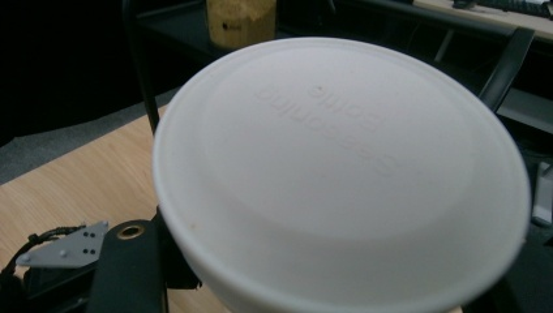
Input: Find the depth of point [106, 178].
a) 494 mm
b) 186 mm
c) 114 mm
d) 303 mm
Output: a
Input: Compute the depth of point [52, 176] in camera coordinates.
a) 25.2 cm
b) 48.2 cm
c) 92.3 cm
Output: b
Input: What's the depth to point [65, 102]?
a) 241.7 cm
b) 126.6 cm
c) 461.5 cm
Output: b
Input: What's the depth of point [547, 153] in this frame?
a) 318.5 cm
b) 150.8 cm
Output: b
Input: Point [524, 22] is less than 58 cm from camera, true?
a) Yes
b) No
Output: b
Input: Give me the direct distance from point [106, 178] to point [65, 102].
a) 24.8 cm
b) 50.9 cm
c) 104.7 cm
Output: c
